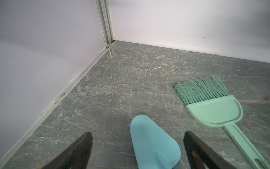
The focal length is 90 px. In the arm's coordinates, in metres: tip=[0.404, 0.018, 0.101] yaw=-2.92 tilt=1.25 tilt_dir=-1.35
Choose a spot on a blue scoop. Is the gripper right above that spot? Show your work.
Blue scoop: pixel (153, 144)
Spot straight below the gripper: (135, 153)
Error right in the picture: about 0.030 m
Error up in the picture: about 0.012 m
Picture right, in the arm's axes = (cos(yaw), sin(yaw)) = (cos(-2.92), sin(-2.92)) = (-0.976, -0.220)
Picture up, in the arm's axes = (-sin(yaw), cos(yaw)) = (0.220, -0.976)
Move = error right * picture right + error up * picture up = 0.030 * (-0.976, -0.220) + 0.012 * (0.220, -0.976) = (-0.027, -0.018) m
New position = tip + move = (0.404, 0.018) + (-0.027, -0.018) = (0.377, 0.000) m
Length of the move = sqrt((-0.027)^2 + (-0.018)^2) = 0.032 m
Lined up (within 0.02 m)? 0.032 >= 0.02, so no
